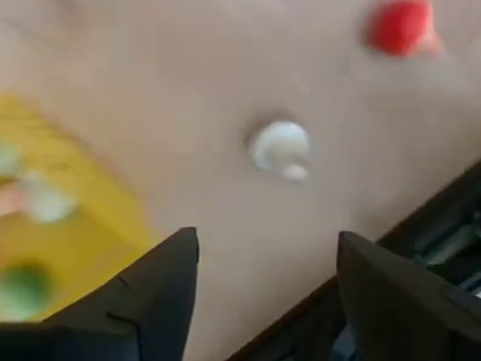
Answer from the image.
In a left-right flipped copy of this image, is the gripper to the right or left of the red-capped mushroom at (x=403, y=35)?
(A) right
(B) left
A
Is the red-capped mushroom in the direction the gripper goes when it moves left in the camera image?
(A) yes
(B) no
B
